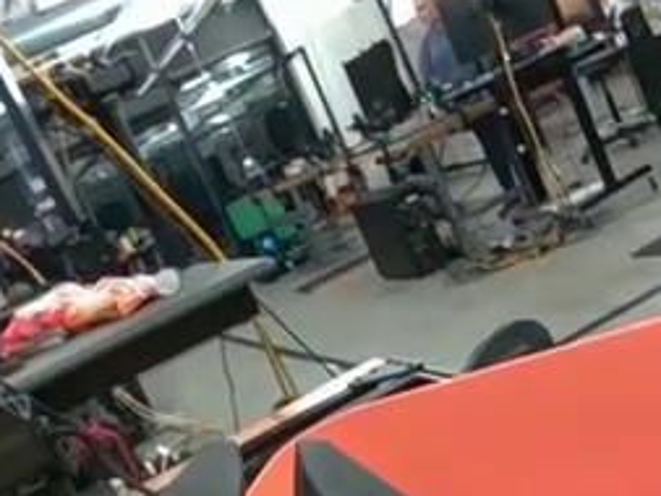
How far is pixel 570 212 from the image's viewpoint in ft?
13.20

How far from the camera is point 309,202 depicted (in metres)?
5.11

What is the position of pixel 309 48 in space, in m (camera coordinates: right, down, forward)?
(-0.150, -1.168, 5.156)

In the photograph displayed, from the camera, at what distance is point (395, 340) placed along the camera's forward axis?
137.97 inches

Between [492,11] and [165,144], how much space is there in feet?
6.58

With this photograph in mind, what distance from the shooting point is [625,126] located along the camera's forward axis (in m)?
4.17

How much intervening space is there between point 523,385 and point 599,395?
0.04 m

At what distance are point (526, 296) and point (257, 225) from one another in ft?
6.79

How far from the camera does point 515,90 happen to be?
402.0 cm

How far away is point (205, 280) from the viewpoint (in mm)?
1115

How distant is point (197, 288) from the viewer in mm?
1101

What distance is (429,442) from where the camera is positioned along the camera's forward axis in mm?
463

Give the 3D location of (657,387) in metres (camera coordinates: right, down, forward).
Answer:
(0.154, 0.068, 0.428)

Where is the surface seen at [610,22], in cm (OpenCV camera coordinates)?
(118.2, -96.5, 399.0)

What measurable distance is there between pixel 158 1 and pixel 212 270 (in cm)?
402.5

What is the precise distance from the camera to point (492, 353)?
0.73 meters

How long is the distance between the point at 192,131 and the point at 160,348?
415.3 centimetres

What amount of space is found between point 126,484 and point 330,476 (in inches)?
31.10
